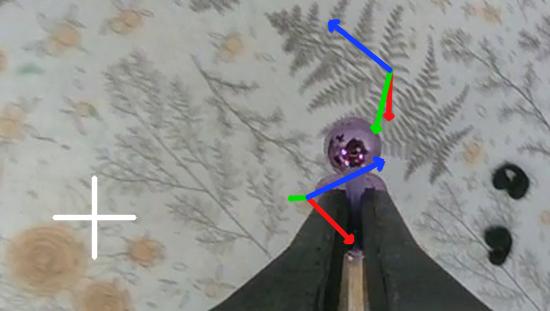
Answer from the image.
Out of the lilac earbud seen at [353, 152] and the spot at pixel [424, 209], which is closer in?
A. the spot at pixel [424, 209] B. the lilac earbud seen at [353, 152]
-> B.
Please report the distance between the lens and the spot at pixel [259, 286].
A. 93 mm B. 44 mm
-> A.
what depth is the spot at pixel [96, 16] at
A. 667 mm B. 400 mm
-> B.
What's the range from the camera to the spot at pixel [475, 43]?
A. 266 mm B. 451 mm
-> B.
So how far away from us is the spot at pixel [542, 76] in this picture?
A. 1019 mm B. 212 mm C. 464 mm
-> C.
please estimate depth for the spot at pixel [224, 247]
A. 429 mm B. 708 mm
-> A.
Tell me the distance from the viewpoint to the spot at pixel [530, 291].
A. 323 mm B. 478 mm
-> B.
